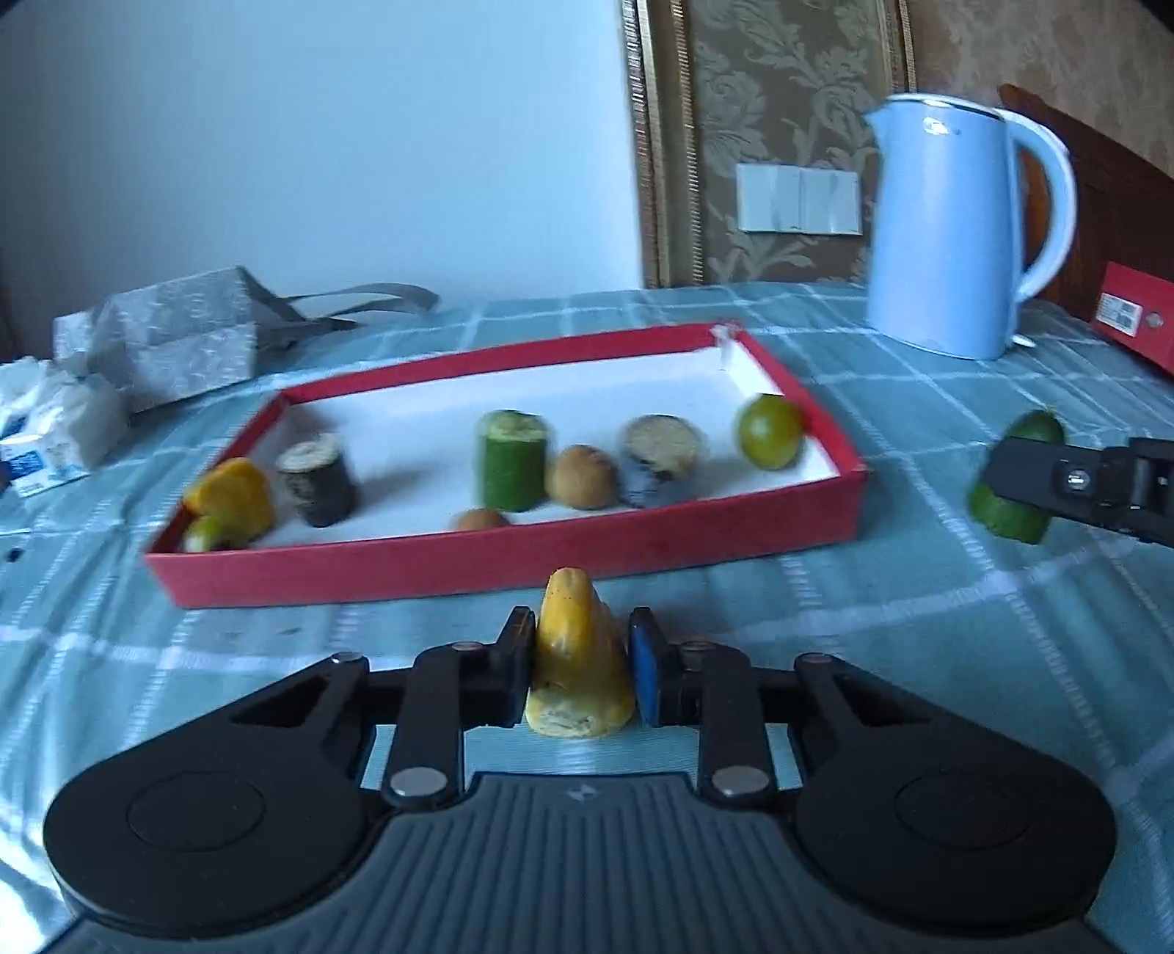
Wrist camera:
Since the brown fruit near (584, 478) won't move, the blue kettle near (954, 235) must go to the left in the image to meet it.
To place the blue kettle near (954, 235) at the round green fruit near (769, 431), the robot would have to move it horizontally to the left in the image.
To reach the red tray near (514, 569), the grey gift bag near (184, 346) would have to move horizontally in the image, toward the right.
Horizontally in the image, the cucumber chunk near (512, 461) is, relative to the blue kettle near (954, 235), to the left.
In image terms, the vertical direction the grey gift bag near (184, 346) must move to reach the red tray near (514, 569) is down.
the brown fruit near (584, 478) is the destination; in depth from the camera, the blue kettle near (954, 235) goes closer
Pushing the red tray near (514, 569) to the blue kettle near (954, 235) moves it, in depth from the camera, farther
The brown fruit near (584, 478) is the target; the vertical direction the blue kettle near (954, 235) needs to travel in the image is down.
